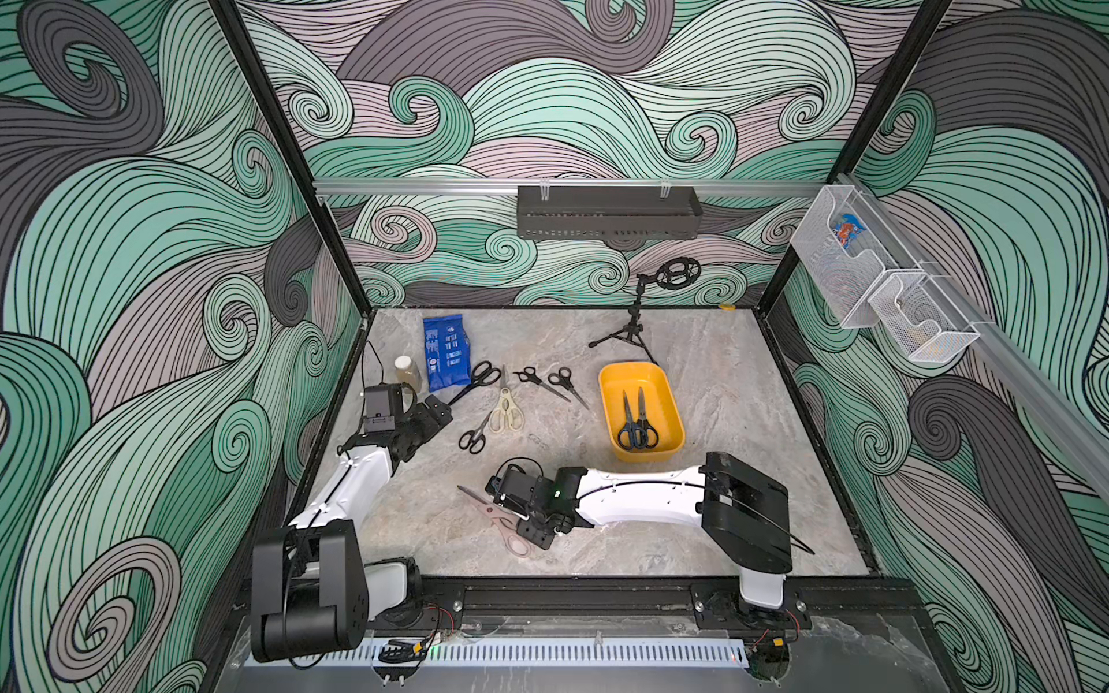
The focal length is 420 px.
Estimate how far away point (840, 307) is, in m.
0.847
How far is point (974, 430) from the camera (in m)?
0.667
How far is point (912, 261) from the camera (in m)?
0.735
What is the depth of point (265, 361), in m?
0.843
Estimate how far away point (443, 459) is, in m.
0.934
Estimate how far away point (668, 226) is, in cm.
91.4
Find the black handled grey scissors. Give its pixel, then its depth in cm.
(475, 441), 95.9 cm
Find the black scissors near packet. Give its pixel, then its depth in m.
(483, 374), 1.079 m
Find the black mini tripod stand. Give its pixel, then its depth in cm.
(671, 274), 95.3 cm
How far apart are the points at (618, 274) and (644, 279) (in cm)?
23.7
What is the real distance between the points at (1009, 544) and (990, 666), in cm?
19.9
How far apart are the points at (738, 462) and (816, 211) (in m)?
0.701
